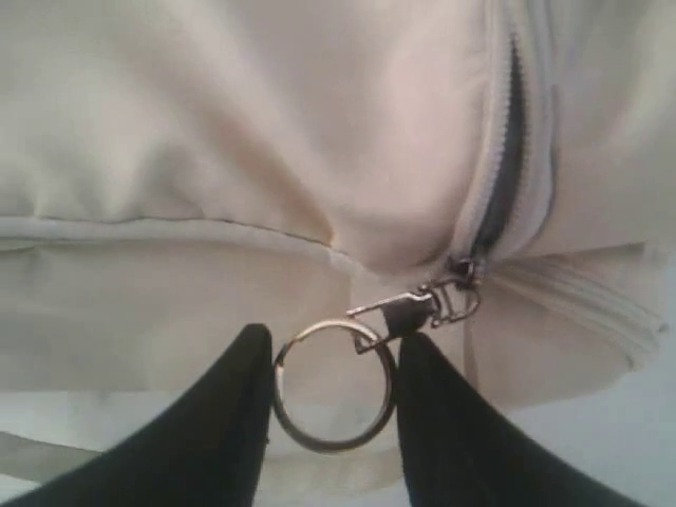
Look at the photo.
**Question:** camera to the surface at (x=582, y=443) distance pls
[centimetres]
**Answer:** 24.7 centimetres.

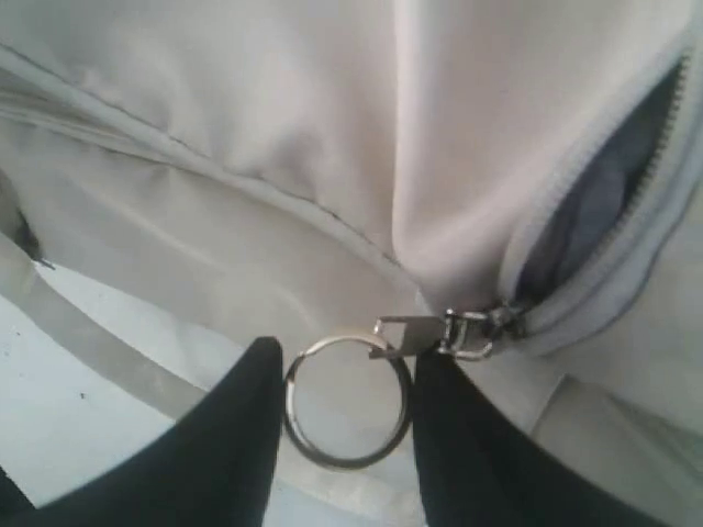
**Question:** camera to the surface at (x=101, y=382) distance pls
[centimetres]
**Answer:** 30.7 centimetres.

